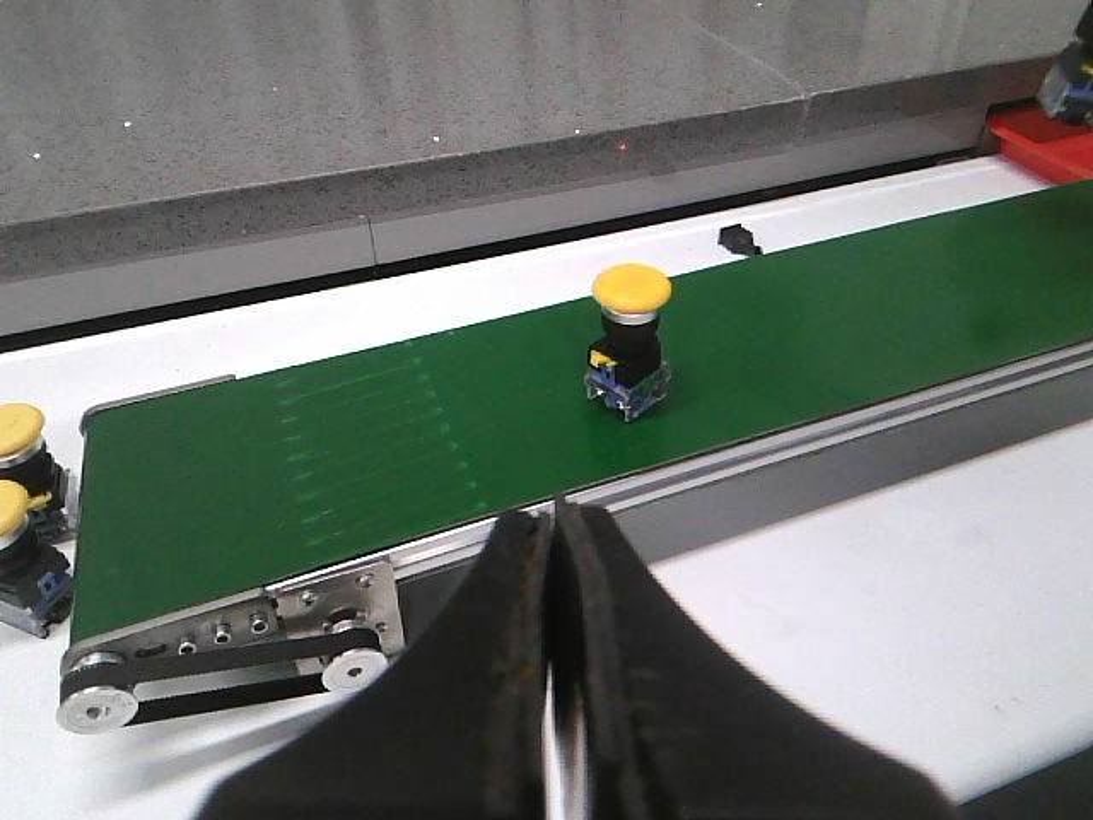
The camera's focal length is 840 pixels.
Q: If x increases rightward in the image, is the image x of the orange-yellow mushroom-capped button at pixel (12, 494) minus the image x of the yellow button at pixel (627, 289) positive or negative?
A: negative
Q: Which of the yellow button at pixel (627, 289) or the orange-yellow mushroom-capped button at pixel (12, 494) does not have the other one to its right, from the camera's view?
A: the yellow button
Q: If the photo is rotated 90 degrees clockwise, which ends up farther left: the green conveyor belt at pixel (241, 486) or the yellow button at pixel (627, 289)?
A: the green conveyor belt
